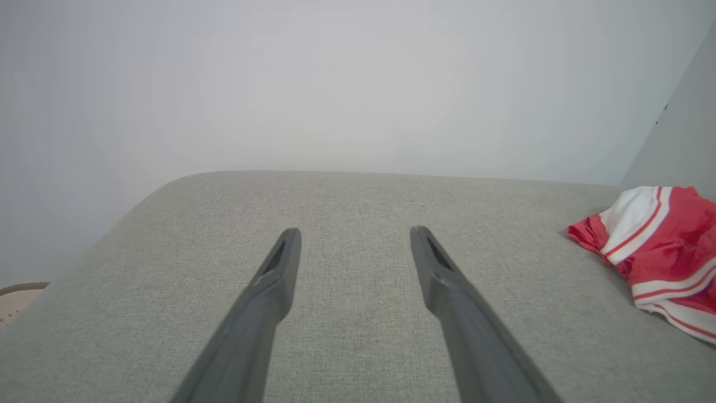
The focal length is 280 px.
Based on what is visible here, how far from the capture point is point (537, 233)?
12.52 inches

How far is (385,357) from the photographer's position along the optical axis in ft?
0.652

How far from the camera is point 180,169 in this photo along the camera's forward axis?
0.593m

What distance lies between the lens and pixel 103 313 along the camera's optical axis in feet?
0.762

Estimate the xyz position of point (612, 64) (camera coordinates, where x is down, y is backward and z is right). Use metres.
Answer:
(-0.259, -0.521, 0.512)

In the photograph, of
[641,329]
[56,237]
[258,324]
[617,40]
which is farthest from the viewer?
[56,237]

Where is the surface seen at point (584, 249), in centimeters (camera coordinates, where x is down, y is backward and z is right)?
(6.2, -29.5, 25.2)

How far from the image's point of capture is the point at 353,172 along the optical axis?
0.463m

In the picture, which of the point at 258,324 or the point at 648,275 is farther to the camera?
the point at 648,275

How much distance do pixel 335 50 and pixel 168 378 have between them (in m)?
0.501

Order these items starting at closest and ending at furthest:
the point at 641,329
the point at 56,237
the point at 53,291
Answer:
the point at 641,329
the point at 53,291
the point at 56,237

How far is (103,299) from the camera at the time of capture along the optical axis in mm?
245

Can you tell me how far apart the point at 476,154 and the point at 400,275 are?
17.42 inches

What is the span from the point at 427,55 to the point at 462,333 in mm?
533

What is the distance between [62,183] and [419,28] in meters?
0.829

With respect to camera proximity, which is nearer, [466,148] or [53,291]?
[53,291]

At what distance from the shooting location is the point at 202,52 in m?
0.483

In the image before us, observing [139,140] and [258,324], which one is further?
[139,140]

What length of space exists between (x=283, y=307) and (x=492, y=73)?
0.588 metres

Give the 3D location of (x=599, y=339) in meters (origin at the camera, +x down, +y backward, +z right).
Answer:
(0.117, -0.211, 0.196)

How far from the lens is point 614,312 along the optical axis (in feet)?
0.758

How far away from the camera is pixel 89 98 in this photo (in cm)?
50.9

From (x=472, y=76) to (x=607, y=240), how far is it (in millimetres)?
368
